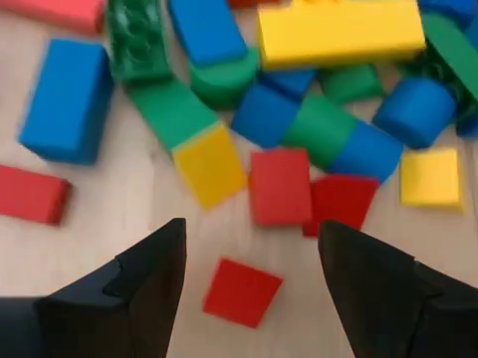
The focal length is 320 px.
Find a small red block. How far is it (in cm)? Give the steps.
Location: (242, 291)
Endpoints: (211, 283), (269, 304)
Size in the image = sqrt((269 - 211)^2 + (304 - 283)^2) = 62 px
Physical size: about 3.1 cm
Distance = focal length * physical size / size in the image = 320 * 3.1 / 62 = 16.0 cm
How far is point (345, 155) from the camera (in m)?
0.176
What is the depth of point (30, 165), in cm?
18.1
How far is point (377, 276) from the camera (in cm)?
7.6
